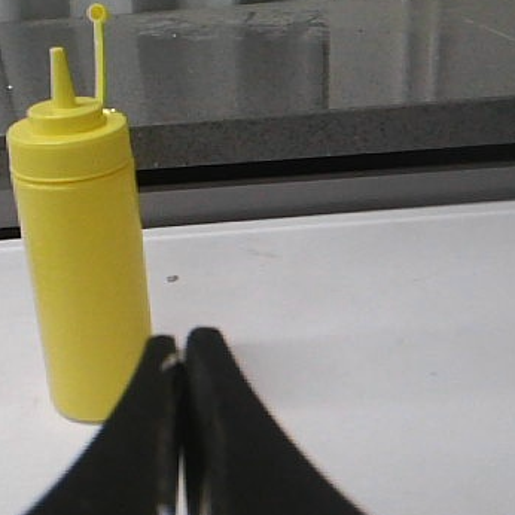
Measured sideways from the fingers, the position of the bottle @ (79,249) is 5.2 cm left.
Looking through the camera, the bottle @ (79,249) is about 35.1 cm away.
